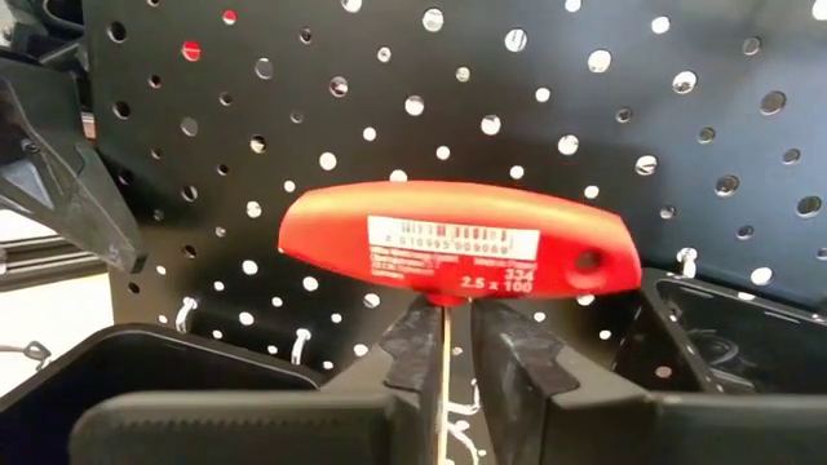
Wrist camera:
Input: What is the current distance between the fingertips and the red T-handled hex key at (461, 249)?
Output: 2.3 cm
